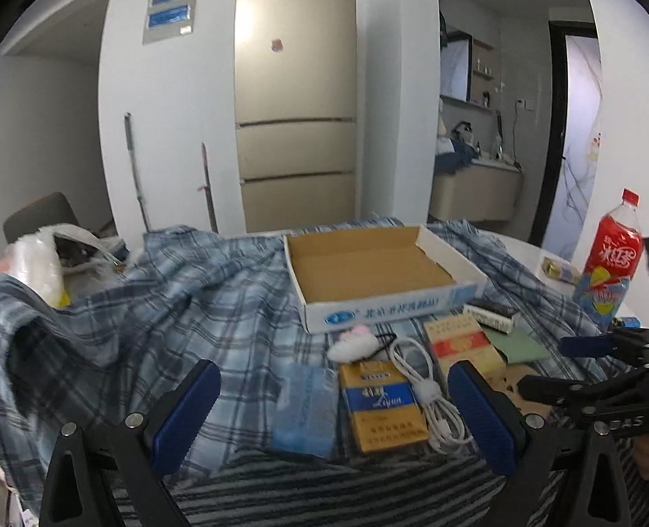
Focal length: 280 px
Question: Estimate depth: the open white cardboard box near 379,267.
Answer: 409 millimetres.

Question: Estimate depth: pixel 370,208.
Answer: 1733 millimetres.

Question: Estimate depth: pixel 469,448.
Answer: 157 millimetres.

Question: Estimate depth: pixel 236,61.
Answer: 853 millimetres.

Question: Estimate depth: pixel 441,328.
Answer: 252 millimetres.

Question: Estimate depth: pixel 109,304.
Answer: 258 millimetres.

